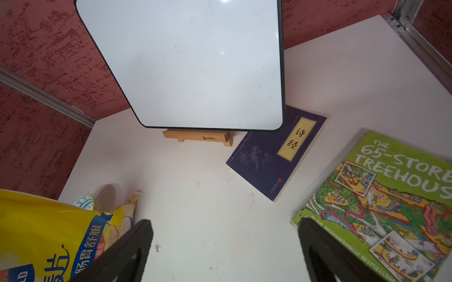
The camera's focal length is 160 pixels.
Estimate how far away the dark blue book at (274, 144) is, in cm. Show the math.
Actual size ≈ 18.3 cm
Edge pixels: (249, 182), (298, 109)
Size in pixels = √((298 - 249)² + (182 - 109)²) = 88 px
Depth = focal length · actual size / size in pixels = 160 · 18.3 / 88 = 33.3 cm
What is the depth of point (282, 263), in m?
0.251
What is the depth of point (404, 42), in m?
0.330
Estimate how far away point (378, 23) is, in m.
0.373
